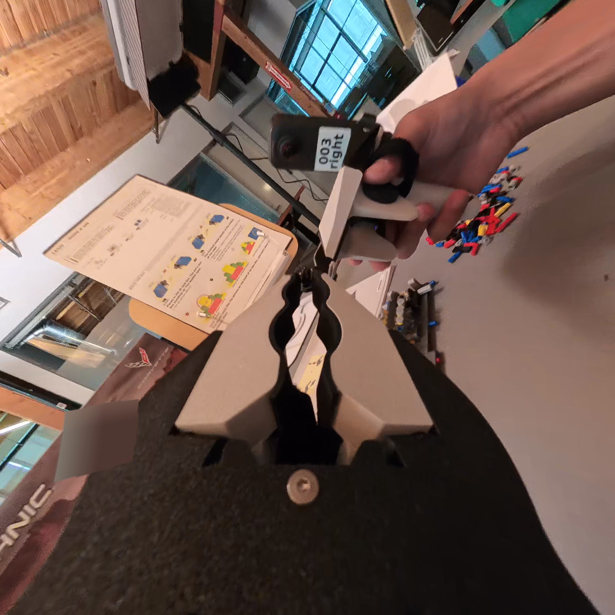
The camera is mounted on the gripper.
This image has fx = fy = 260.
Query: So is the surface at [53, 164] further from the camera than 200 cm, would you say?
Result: Yes.
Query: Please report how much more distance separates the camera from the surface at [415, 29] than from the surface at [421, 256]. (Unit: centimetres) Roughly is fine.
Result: 80 cm.
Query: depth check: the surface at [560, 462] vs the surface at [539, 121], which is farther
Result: The surface at [539, 121].
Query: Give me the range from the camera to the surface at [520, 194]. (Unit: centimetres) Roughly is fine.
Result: 29 cm.
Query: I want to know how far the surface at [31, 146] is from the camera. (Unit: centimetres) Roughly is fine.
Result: 288 cm.
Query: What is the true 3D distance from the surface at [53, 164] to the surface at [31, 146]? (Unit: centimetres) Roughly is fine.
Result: 32 cm.
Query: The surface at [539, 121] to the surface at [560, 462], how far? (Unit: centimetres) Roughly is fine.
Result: 23 cm.
